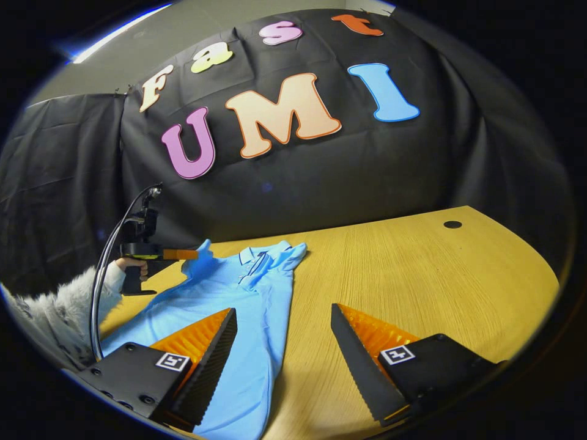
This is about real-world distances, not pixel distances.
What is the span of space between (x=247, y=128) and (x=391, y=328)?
28.04 inches

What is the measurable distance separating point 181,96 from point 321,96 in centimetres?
61.4

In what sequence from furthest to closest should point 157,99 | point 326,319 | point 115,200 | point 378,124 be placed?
point 115,200 > point 157,99 > point 378,124 > point 326,319

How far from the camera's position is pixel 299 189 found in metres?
0.64

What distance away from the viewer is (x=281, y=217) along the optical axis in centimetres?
70.0

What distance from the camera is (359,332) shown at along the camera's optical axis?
0.311 ft

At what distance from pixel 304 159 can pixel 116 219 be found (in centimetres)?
96.2

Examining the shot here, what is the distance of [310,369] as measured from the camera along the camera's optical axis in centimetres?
16.4

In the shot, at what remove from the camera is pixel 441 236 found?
0.38 m

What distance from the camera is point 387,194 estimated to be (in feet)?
1.86

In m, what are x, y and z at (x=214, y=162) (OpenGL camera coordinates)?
(-0.298, 0.252, -0.675)

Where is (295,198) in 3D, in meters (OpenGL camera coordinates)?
(0.008, 0.084, -0.660)

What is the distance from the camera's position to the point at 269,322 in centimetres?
26.5

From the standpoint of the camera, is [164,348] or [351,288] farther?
[351,288]

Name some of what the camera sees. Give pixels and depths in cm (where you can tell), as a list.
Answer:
- table (427, 275): 27.0 cm
- fuzzy white sleeve (66, 306)
- shirt (249, 293): 36.7 cm

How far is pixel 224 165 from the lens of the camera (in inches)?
26.49

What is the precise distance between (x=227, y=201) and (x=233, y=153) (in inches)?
8.41

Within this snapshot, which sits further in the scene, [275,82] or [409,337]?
[275,82]
